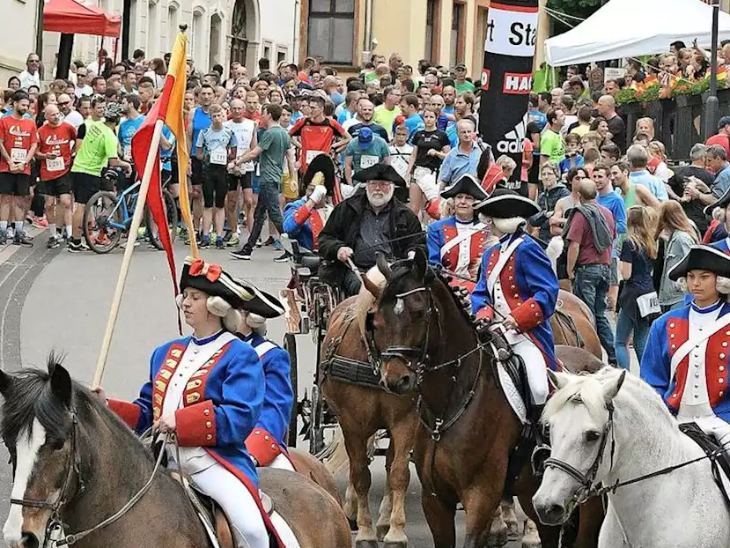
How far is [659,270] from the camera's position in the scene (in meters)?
15.5

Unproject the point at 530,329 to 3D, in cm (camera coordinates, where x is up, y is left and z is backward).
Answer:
(-31, -92, -947)

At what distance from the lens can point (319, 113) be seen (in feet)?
78.6

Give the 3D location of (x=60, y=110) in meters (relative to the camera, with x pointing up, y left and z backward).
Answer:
(2.42, 4.51, -24.82)

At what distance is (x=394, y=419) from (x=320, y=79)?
24.8m

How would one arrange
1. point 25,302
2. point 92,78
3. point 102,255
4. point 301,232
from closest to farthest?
1. point 301,232
2. point 25,302
3. point 102,255
4. point 92,78

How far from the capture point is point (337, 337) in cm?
1076

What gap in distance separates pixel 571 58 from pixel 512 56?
1363 cm

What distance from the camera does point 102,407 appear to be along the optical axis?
5.33 meters

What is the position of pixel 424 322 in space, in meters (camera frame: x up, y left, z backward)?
(-0.25, -0.31, -8.78)

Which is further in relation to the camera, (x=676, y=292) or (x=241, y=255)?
(x=241, y=255)

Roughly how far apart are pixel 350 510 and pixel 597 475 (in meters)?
4.36

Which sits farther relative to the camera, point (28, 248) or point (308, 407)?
point (28, 248)

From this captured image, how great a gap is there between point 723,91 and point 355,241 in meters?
15.5

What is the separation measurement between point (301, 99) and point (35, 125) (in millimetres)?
5010

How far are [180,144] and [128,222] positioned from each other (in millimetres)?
15293

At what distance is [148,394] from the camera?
6378 millimetres

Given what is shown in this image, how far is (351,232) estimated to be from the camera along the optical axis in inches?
488

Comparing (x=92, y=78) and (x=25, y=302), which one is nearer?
(x=25, y=302)

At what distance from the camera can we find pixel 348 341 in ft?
35.0

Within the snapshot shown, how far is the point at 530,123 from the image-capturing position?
83.7 feet

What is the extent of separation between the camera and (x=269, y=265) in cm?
2359

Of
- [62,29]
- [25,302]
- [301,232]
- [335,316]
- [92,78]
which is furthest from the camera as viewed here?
[62,29]
